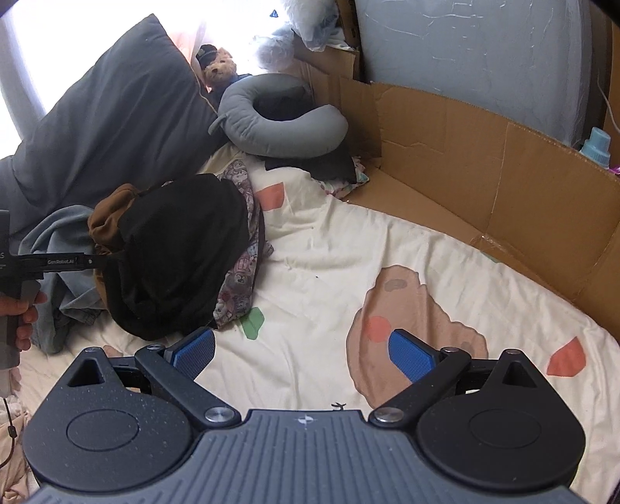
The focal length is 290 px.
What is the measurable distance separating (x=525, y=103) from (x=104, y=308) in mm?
783

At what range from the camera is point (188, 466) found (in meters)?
0.039

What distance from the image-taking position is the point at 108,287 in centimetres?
37.3

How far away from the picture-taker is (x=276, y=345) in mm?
370

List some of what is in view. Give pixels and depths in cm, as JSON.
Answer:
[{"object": "black garment", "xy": [182, 248], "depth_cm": 39.3}, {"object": "cream bedsheet", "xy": [329, 248], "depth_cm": 45.8}, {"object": "teddy bear", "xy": [221, 68], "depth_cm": 56.5}, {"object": "grey neck pillow", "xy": [283, 125], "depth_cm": 52.8}]

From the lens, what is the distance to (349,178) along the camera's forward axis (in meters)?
0.571

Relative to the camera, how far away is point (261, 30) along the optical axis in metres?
0.517

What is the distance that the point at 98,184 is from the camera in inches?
19.95

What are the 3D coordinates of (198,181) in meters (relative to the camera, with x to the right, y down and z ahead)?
(-0.195, -0.150, 0.482)

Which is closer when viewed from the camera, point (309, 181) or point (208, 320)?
point (208, 320)

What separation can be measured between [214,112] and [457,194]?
0.551 meters

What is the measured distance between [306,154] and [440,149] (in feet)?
0.854

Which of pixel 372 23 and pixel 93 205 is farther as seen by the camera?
pixel 93 205

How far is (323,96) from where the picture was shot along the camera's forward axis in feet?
1.963

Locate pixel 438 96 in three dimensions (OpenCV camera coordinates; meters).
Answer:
(0.216, -0.278, 0.385)

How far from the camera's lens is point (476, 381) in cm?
7.9

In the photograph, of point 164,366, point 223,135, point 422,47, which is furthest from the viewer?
point 223,135

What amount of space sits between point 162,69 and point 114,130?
6.73 inches
